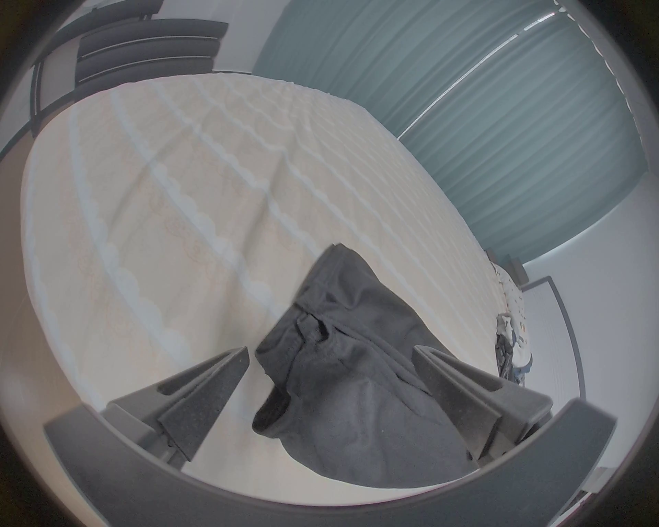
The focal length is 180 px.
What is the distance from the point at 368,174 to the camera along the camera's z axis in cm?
36.7

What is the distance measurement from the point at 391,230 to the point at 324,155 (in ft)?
0.606

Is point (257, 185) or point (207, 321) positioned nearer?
point (207, 321)

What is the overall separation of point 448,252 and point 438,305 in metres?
0.256

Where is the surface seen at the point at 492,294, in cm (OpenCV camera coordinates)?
(81.7, 15.3, 68.6)

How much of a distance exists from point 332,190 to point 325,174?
33 mm

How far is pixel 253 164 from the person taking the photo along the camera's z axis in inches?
7.51

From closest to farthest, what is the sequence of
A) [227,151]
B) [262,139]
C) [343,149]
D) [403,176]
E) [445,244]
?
[227,151]
[262,139]
[343,149]
[445,244]
[403,176]

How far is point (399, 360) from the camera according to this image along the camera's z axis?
0.163 metres

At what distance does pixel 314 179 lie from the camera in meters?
0.246

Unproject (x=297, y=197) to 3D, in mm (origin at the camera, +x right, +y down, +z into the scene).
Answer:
(-39, -82, 211)

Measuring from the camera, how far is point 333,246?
201 millimetres

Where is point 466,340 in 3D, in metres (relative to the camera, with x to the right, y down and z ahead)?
(0.308, 0.171, 0.318)

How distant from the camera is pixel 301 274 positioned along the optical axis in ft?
0.555

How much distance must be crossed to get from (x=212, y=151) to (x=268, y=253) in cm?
14.7

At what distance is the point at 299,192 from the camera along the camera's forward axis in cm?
21.7

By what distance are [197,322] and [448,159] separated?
5.662ft

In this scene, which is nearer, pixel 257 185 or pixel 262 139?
pixel 257 185

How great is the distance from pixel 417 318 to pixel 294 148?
310 millimetres

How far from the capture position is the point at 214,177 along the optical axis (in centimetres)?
15.4

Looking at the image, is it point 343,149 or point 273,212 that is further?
point 343,149

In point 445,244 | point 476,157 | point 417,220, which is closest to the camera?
point 417,220

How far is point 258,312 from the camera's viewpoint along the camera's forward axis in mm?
131
